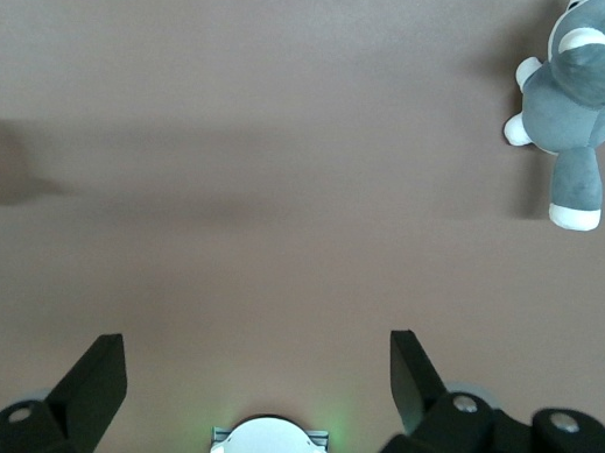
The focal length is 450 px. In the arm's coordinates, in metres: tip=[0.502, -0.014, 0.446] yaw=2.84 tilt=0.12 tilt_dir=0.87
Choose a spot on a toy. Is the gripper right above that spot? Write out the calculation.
Toy: pixel (600, 68)
Where the gripper would land: (292, 144)
Gap right in the image ≈ 0.297 m
Gap up in the image ≈ 0.095 m
Image right, in the arm's axes = (cos(yaw), sin(yaw)) = (cos(2.84), sin(2.84)) = (-0.955, 0.297)
Image up, in the arm's axes = (-sin(yaw), cos(yaw)) = (-0.297, -0.955)
Move = gap right × image right + gap up × image up = 0.297 × (-0.955, 0.297) + 0.095 × (-0.297, -0.955) = (-0.312, -0.003) m
New position = tip + move = (0.502, -0.014) + (-0.312, -0.003) = (0.190, -0.017) m
Length of the move = √((-0.312)² + (-0.003)²) = 0.312 m
Lined up (within 0.02 m)? 0.312 ≥ 0.02, so no
